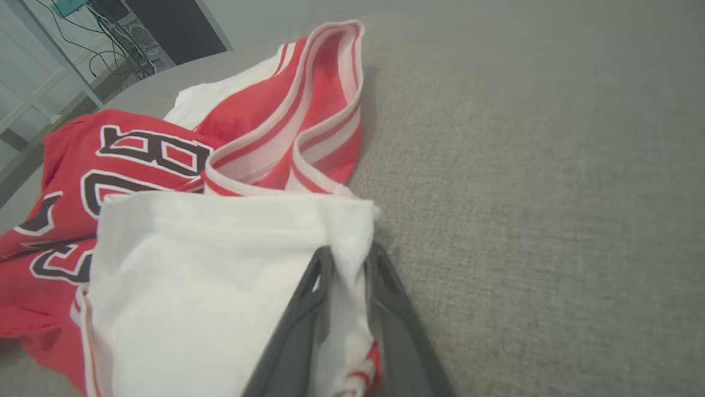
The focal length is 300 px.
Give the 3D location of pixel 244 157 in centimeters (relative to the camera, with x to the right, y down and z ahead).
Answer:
(-5.0, -1.9, 13.4)

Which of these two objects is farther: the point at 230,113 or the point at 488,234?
the point at 230,113

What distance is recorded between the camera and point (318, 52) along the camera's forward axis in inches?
6.52

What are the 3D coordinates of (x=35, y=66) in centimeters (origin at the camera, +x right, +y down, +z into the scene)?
(-129.1, -53.7, 110.5)

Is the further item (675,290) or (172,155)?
(172,155)

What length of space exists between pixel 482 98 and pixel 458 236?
79mm

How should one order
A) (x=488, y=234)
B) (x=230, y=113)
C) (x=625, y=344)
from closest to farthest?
(x=625, y=344) → (x=488, y=234) → (x=230, y=113)

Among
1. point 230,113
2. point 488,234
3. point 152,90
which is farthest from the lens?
point 152,90

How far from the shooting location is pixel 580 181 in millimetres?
103

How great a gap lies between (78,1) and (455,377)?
1.123m

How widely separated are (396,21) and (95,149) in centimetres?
22.6

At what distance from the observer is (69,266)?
135mm

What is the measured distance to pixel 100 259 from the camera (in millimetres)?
113

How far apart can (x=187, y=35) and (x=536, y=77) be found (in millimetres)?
1161

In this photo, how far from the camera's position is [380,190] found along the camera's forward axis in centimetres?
13.0

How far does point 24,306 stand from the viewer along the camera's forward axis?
0.453ft

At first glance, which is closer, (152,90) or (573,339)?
(573,339)

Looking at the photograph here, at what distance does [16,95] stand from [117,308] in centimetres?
165.6

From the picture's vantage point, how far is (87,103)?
1.220 m

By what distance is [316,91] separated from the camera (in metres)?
0.158

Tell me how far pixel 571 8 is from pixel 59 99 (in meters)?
1.745

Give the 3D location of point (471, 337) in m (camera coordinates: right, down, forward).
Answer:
(0.034, 0.040, 0.085)

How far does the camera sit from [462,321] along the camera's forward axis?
0.290 ft
